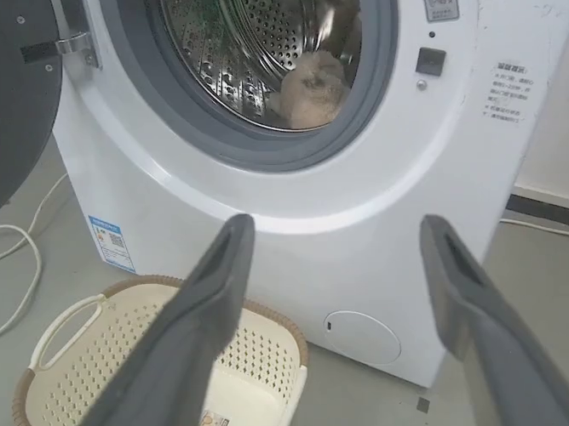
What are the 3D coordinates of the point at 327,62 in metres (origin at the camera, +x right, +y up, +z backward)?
(0.060, 0.213, -0.580)

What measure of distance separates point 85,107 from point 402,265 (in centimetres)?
45.6

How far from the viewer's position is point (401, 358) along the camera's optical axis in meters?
0.569

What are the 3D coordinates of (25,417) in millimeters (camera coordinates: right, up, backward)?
(-268, -214, -452)

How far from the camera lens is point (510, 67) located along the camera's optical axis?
0.303 meters

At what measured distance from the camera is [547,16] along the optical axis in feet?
0.897

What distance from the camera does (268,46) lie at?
32.51 inches

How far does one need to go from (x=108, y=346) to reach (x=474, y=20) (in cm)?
59.2

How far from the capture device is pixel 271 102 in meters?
0.754

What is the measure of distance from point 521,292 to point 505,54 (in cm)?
60.1

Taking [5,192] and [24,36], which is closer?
[24,36]

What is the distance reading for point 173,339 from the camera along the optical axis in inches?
3.04

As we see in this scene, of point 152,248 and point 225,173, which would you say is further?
point 152,248

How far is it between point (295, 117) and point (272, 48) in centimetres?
27.4

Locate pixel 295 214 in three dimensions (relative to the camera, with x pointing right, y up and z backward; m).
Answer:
(0.014, -0.002, -0.520)

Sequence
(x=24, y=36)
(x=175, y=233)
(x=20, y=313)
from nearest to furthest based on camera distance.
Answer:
(x=24, y=36) → (x=175, y=233) → (x=20, y=313)

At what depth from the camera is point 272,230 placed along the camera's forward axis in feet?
1.766

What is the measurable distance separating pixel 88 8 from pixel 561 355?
847 mm

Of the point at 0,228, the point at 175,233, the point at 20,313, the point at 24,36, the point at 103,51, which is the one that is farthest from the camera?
the point at 0,228

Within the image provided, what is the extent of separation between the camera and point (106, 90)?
21.93 inches

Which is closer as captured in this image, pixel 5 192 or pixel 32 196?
pixel 5 192

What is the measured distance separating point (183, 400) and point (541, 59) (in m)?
0.336

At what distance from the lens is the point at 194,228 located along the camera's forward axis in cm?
60.7
